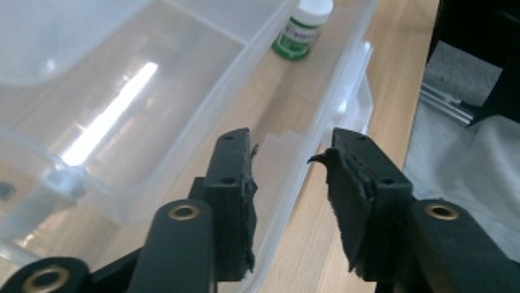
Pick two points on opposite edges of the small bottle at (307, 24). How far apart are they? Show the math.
Physical span ≈ 2.6 cm
Edge pixels: (293, 16), (318, 31)
Apparent span = sqrt((318 - 293)^2 + (31 - 16)^2) = 29 px
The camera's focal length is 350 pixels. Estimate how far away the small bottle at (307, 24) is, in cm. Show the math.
Distance from the camera = focal length * physical span / apparent span = 350 * 2.6 / 29 = 31.4 cm
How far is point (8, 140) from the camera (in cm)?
23.0
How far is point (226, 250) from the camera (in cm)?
8.3
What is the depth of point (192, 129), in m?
0.27
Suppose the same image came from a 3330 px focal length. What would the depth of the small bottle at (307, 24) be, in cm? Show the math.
Distance from the camera = focal length * physical span / apparent span = 3330 * 2.6 / 29 = 298.6 cm
